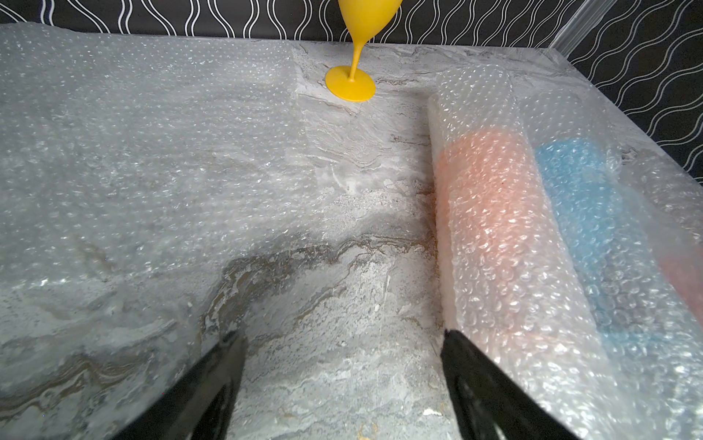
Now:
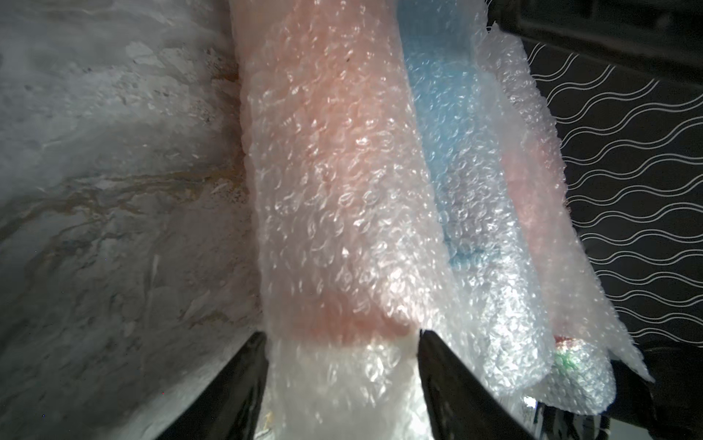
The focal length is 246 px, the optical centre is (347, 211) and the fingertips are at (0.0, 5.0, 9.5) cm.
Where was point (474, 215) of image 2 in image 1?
[626, 291]
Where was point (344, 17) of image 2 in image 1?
[500, 164]
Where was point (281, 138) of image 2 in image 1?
[465, 218]
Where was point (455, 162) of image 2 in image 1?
[599, 248]
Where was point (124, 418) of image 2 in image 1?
[371, 352]
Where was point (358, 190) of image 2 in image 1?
[510, 244]
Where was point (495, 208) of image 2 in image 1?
[650, 288]
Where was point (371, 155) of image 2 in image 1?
[518, 228]
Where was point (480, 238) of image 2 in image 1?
[636, 311]
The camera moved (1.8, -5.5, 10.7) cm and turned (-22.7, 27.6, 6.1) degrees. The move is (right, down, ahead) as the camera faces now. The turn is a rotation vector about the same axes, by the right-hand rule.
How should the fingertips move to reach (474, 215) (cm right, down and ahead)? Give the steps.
In image 1: (626, 291)
Lens distortion: small, but non-square pixels can throw off triangulation
Depth by eye: about 14.4 cm
Right of the camera = (x - centre x) * depth / focal length = (474 - 347) * 14.4 / 246 = 7.4 cm
Down from the camera = (y - centre y) * depth / focal length = (215 - 211) * 14.4 / 246 = 0.2 cm
From the fingertips = (right, down, depth) - fingertips = (7.4, 0.2, 14.4) - (0.0, 5.0, 9.5) = (7.4, -4.8, 4.9) cm
Between the fingers? no
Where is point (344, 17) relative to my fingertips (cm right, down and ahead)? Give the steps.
In image 1: (500, 164)
Lens distortion: small, but non-square pixels can throw off triangulation
Depth by eye: about 12.0 cm
Right of the camera: about -0.1 cm
Down from the camera: about -8.9 cm
From the fingertips = (right, down, depth) - fingertips = (-0.1, -8.9, 12.0) - (0.0, 5.0, 9.5) = (-0.1, -13.9, 2.5) cm
Between the fingers? no
